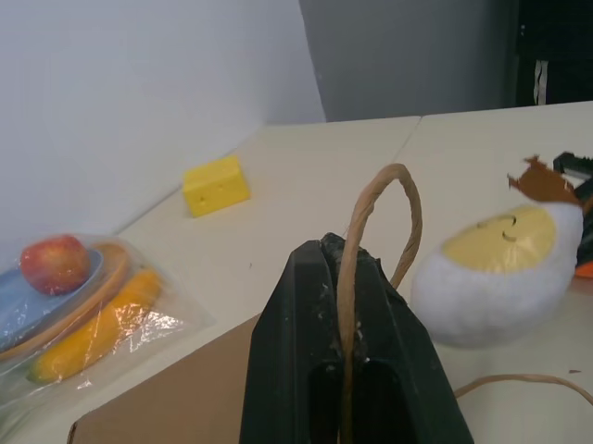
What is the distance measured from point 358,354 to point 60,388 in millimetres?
400

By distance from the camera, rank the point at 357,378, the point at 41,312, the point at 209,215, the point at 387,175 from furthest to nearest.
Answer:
the point at 209,215, the point at 41,312, the point at 387,175, the point at 357,378

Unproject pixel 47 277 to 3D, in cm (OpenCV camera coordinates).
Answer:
(-29.8, 6.8, 43.5)

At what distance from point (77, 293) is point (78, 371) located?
0.255ft

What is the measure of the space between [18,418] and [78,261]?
7.01 inches

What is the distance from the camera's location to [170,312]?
407 mm

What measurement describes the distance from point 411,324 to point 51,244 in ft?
1.657

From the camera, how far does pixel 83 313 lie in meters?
0.378

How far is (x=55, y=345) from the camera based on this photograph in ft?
1.192

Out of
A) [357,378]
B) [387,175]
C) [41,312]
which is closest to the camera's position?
[357,378]

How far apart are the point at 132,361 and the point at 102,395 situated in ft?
0.125

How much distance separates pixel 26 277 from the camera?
1.433 feet

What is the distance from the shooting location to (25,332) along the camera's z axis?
0.356 metres

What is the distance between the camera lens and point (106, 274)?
16.76 inches

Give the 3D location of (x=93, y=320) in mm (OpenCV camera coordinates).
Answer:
(-211, 103, 377)

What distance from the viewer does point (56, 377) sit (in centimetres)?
35.4

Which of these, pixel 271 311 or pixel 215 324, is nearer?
pixel 271 311

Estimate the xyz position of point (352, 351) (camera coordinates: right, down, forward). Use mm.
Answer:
(9, 21, 59)

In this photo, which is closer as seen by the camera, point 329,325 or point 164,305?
point 329,325

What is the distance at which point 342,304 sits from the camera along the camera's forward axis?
0.064 meters

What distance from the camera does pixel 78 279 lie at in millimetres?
442

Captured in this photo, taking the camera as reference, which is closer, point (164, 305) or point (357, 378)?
point (357, 378)
